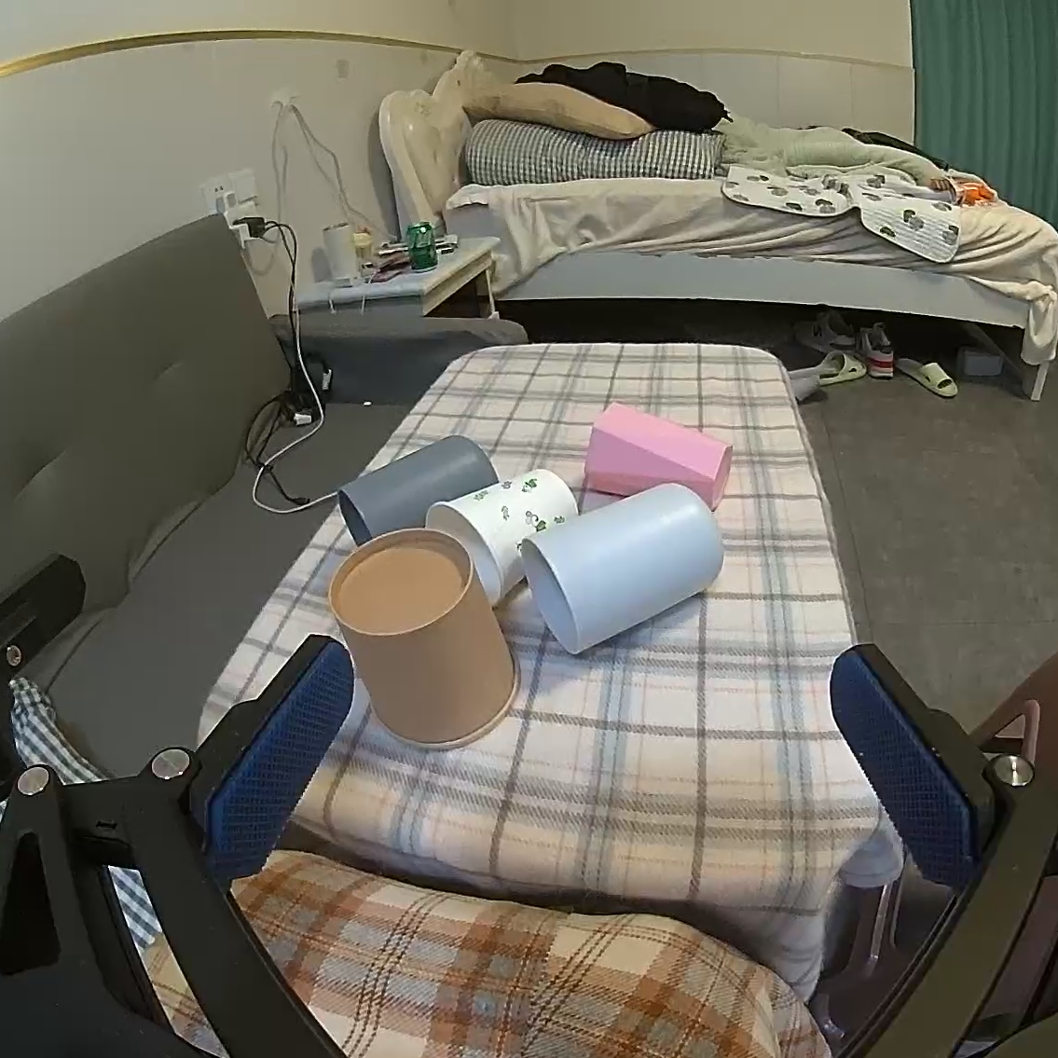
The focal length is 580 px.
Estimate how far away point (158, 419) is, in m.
0.75
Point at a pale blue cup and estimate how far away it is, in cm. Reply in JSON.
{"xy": [623, 565], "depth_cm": 30.1}
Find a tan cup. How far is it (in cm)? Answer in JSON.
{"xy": [427, 644], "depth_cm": 24.0}
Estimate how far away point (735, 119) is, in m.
1.90
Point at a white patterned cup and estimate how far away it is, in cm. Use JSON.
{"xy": [506, 523], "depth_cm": 33.7}
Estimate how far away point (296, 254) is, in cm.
124.0
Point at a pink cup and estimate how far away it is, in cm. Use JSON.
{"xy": [655, 458], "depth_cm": 40.1}
